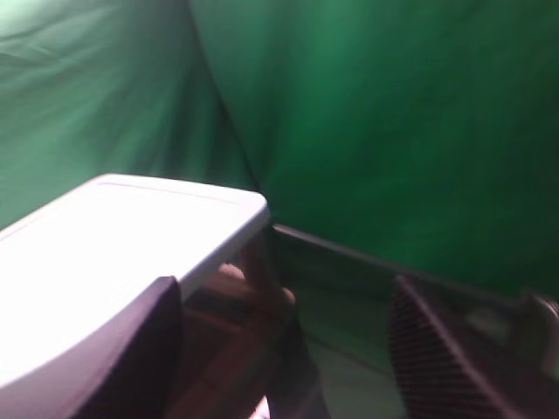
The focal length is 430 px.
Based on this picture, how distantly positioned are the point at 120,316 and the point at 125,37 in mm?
392

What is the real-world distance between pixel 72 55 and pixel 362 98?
0.268m

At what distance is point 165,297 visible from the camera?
102 mm

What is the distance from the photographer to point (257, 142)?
50.9 cm

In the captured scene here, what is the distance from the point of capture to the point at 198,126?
19.42 inches

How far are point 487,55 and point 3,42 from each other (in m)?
0.390

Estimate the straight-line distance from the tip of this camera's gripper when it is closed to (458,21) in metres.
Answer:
0.306

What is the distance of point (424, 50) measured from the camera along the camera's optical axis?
14.24 inches

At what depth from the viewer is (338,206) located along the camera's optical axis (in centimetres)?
49.7

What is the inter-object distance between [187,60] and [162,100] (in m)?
0.055

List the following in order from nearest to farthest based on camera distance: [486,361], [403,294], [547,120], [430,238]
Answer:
[486,361] < [403,294] < [547,120] < [430,238]

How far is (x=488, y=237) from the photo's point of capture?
428 millimetres

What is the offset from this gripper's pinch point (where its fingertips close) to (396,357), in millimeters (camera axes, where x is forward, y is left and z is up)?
(-10, -28, -10)

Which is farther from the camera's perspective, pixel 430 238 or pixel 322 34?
pixel 430 238

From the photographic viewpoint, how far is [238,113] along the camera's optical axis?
501 millimetres

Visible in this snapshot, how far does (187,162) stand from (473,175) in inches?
11.81

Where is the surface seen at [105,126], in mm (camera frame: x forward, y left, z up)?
(418, 168, 67)

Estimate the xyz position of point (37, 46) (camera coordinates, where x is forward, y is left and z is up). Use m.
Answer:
(0.369, 0.206, 0.127)

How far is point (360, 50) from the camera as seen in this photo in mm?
388

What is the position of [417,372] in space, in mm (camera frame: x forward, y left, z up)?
(96, -31, -39)

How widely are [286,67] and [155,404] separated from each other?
384 millimetres

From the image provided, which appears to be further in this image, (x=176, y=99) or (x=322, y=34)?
(x=176, y=99)

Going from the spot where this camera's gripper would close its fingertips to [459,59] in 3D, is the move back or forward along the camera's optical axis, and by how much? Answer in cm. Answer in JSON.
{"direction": "forward", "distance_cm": 23.4}

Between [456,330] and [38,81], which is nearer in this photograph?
[456,330]

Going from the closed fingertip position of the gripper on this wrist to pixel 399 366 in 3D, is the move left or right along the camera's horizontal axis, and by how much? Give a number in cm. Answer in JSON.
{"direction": "right", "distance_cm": 2.8}

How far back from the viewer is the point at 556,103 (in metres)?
0.339

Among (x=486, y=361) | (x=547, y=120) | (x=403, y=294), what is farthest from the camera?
(x=547, y=120)
